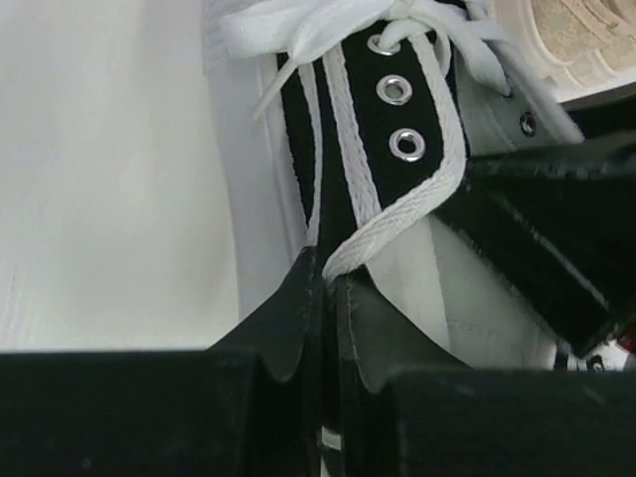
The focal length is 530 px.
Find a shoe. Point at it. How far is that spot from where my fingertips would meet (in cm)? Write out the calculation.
Where the fingertips would meet: at (331, 261), depth ≈ 14.9 cm
Shoe: at (361, 70), depth ≈ 13.3 cm
Ahead = object depth - fingertip depth = 13.3 - 14.9 = -1.6 cm
Right of the fingertips ≈ 0.8 cm
Down from the fingertips ≈ -5.0 cm
Total distance = √(ahead² + right² + down²) = √((-1.6)² + 0.8² + (-5.0)²) = 5.3 cm
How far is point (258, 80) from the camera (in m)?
0.147
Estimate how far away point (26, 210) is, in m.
0.228
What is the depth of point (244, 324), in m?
0.091
